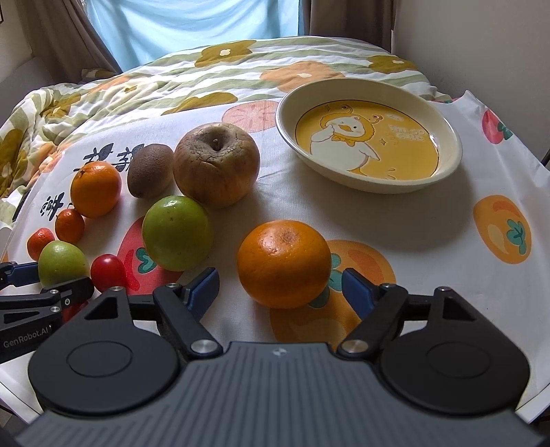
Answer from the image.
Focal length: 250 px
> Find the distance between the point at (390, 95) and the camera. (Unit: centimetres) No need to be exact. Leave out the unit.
29
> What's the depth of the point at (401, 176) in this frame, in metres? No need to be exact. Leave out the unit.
0.22
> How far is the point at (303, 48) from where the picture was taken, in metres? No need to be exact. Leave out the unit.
0.92
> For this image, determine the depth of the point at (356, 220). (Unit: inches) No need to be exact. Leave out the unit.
8
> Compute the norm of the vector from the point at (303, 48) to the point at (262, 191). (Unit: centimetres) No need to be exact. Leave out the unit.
97
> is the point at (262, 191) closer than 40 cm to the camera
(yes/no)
Yes
